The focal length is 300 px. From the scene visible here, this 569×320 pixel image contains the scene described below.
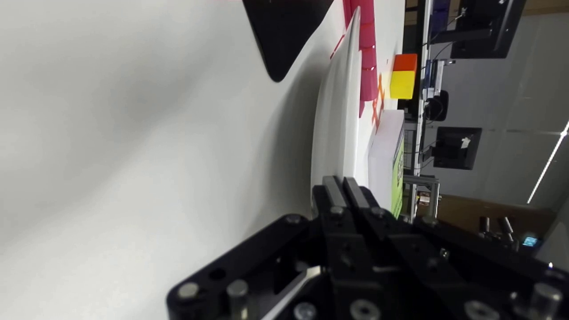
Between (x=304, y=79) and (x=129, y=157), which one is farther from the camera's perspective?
(x=304, y=79)

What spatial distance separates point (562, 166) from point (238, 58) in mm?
6004

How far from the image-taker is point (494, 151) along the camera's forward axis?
4691 millimetres

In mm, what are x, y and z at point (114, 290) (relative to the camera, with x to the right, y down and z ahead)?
(-62, 49, 114)

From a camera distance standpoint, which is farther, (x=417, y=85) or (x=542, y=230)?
(x=542, y=230)

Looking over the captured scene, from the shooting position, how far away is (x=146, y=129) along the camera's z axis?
0.120 meters

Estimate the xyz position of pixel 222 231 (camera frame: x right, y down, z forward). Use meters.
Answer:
(-0.033, 0.041, 0.174)

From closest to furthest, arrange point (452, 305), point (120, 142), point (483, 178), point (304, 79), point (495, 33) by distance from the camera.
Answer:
point (452, 305) < point (120, 142) < point (304, 79) < point (495, 33) < point (483, 178)

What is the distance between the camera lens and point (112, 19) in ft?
0.339

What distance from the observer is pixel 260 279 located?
0.095 m

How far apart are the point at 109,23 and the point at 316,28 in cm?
19.8

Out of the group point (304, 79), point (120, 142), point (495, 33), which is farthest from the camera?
point (495, 33)

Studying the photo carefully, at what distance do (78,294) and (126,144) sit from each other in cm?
5.3

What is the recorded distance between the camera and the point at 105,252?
0.359 feet

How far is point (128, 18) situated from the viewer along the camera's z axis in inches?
4.26

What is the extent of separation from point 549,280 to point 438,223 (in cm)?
3.5

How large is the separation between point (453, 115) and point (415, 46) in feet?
8.924

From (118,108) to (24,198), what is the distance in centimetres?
4.0

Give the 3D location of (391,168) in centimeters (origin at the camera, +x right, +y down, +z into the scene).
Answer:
(21.0, 1.7, 57.5)

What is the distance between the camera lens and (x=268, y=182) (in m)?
0.220

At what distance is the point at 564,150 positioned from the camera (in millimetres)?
4334

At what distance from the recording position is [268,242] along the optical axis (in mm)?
105

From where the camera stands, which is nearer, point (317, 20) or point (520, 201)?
point (317, 20)
